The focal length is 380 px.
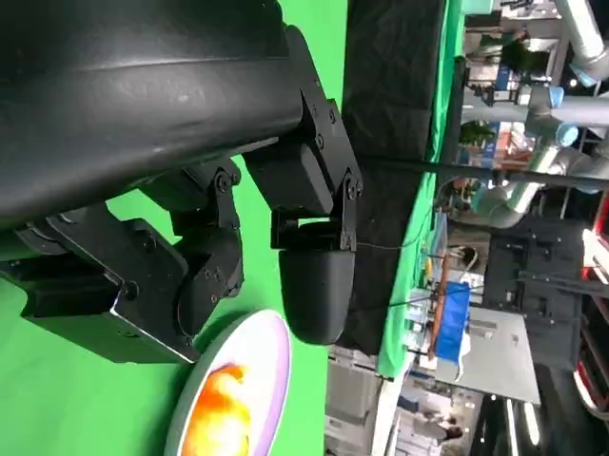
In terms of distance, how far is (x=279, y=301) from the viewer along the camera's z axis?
1.441 feet

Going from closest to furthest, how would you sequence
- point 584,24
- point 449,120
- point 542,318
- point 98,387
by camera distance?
point 98,387 < point 449,120 < point 584,24 < point 542,318

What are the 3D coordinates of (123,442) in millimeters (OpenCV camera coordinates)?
(-119, 137, 237)

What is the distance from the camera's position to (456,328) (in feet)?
3.708

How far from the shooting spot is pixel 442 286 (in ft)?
3.912

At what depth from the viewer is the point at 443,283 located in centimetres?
121.4

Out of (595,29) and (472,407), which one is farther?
(472,407)

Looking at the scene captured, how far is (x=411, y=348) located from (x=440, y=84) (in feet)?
2.754

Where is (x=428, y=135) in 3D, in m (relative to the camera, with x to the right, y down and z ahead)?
(0.282, -0.224, 0.886)

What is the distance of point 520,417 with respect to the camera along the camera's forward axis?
4.730 meters

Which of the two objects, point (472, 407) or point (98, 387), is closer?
point (98, 387)

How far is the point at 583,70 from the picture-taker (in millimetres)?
1468

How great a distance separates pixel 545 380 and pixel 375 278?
16.267 feet

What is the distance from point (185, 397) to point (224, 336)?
0.051 m

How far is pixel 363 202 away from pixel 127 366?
2.706ft

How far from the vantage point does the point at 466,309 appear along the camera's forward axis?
1.130 meters

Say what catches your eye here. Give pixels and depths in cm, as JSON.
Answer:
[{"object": "plate", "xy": [275, 351], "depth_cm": 42.2}]

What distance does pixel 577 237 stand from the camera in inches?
88.88
